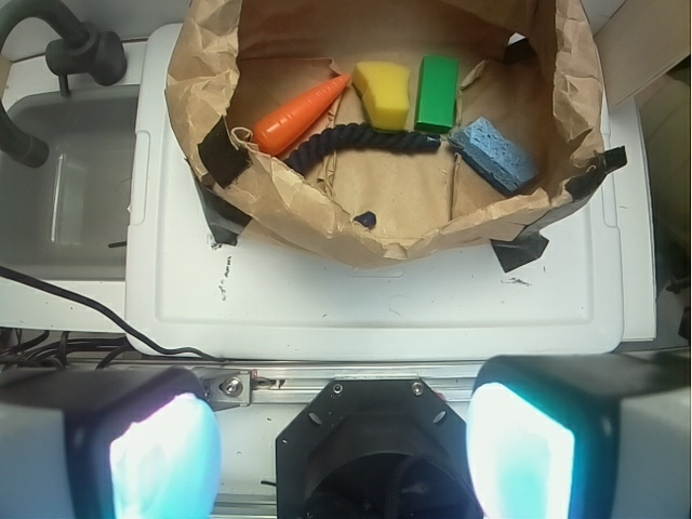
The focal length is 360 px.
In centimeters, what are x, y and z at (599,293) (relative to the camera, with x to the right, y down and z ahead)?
(22.5, 2.4, 28.2)

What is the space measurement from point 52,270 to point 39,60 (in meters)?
0.218

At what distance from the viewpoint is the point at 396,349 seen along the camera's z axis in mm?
281

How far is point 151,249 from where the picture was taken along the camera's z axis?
29.3cm

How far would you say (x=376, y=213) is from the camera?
0.956 ft

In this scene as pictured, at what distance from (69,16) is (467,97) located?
0.330 metres

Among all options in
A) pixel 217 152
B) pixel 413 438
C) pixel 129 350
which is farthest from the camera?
pixel 129 350

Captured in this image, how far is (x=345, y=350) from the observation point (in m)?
0.282

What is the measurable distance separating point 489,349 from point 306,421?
0.153 metres

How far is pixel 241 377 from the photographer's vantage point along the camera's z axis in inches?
10.77

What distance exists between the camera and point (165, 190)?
0.976 ft

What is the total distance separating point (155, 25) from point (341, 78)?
0.189 meters

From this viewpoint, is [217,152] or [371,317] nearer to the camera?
[217,152]

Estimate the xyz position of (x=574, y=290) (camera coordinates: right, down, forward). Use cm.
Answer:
(20.2, 2.1, 28.3)

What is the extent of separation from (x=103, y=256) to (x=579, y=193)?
41.5 cm

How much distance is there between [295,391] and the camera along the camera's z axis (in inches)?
11.09

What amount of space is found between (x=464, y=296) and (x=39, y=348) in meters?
0.381

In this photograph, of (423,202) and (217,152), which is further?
(423,202)

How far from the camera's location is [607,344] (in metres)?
0.278

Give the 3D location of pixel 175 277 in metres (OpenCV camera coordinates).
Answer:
(-0.126, 0.010, 0.291)

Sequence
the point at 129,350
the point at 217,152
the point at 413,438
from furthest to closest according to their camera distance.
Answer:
the point at 129,350
the point at 413,438
the point at 217,152

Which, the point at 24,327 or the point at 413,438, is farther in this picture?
the point at 24,327

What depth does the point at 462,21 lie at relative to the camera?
0.907 feet
